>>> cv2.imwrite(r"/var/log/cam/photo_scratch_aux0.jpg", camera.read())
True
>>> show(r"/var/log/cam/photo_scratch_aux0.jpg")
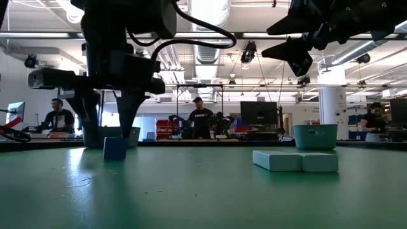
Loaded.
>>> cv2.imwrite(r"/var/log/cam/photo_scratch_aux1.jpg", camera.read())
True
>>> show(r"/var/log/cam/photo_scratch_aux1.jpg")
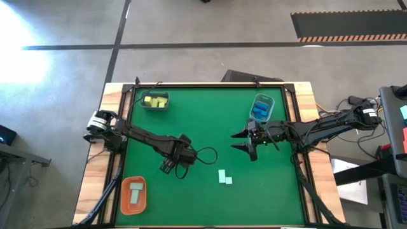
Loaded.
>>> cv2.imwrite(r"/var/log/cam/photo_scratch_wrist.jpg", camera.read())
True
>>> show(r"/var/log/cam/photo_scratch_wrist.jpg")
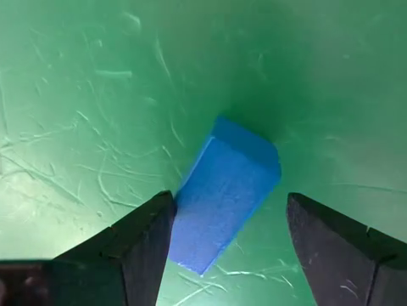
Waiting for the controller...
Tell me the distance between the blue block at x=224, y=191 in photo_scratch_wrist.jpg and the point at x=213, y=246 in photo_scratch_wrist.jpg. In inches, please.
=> 1.0
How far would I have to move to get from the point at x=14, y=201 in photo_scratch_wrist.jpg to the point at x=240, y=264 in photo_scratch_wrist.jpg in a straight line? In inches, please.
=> 5.1
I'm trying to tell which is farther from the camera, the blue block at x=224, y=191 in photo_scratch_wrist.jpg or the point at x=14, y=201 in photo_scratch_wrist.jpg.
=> point at x=14, y=201 in photo_scratch_wrist.jpg
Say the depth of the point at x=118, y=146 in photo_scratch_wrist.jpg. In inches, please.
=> 5.2
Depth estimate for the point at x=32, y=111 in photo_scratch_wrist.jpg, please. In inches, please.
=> 5.1
